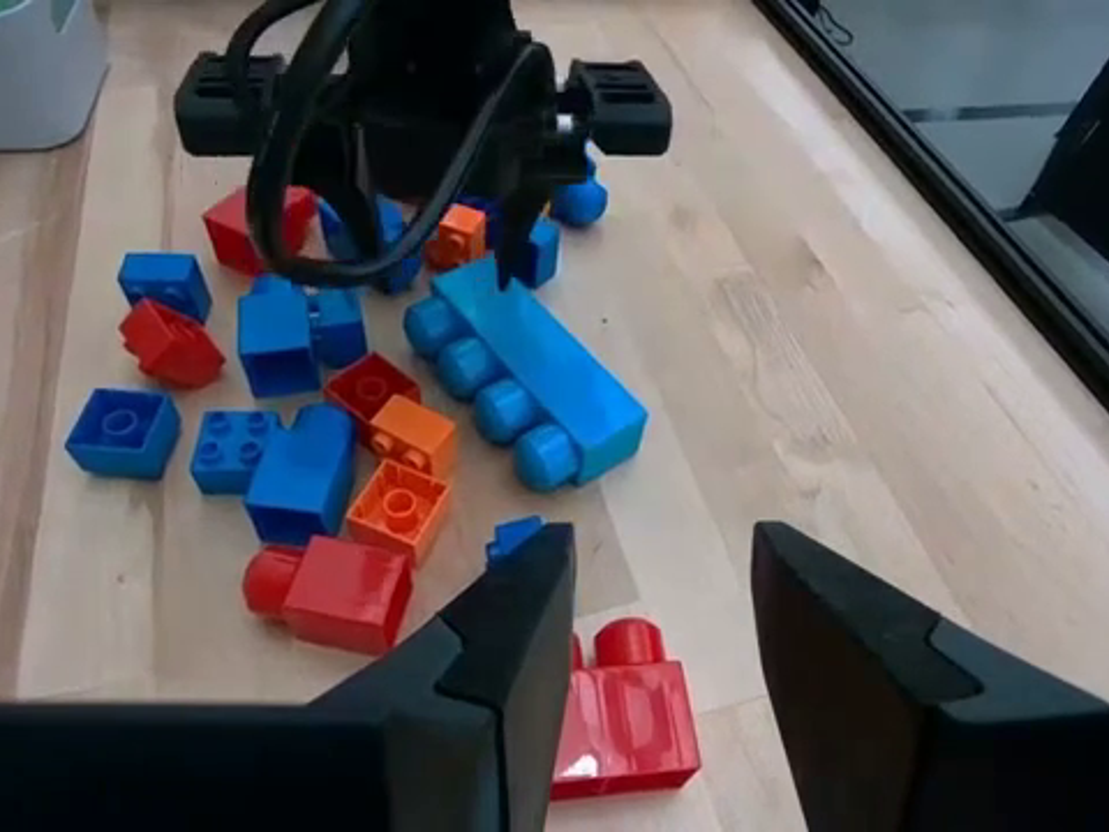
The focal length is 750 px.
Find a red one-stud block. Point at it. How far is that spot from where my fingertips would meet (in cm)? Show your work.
Where the fingertips would meet: pixel (663, 547), depth ≈ 10.9 cm
Red one-stud block: pixel (333, 588), depth ≈ 27.6 cm
Forward = object depth - fingertip depth = 27.6 - 10.9 = 16.7 cm
Right of the fingertips ≈ -10.5 cm
Down from the fingertips ≈ 4.4 cm
Distance = √(forward² + right² + down²) = √(16.7² + (-10.5)² + 4.4²) = 20.2 cm
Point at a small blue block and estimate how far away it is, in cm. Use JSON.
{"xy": [162, 278], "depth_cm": 35.6}
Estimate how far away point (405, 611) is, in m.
0.302
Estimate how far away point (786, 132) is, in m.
0.560
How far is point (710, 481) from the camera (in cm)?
36.0
